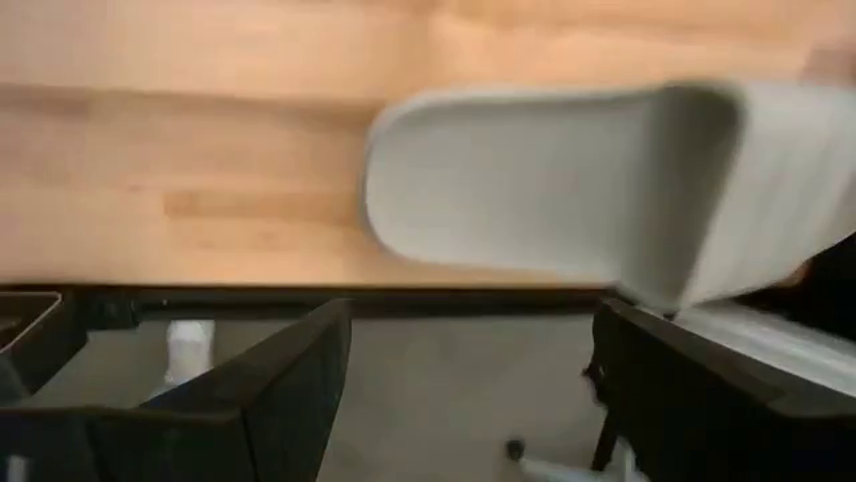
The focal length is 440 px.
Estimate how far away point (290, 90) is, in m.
0.196
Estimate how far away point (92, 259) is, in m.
0.219
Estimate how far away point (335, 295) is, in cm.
23.8
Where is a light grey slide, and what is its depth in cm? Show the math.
Location: (537, 181)
Endpoints: (609, 91), (609, 283)
Size in pixels = 283 - 91 = 192 px
Real size ~ 10.6 cm
Depth = focal length * real size / size in pixels = 440 * 10.6 / 192 = 24.3 cm
